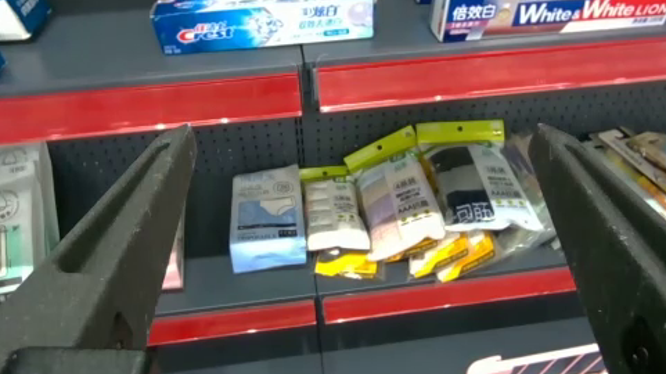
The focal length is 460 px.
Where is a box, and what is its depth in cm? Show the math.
Location: (316, 15)
Endpoints: (153, 28), (373, 11)
Size in pixels = sqrt((373 - 153)**2 + (28 - 11)**2) = 221 px
Actual size ~ 20.0 cm
Distance = focal length * actual size / size in pixels = 460 * 20.0 / 221 = 41.6 cm
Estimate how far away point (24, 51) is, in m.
0.438
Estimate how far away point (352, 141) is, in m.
0.870
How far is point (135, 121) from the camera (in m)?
0.403
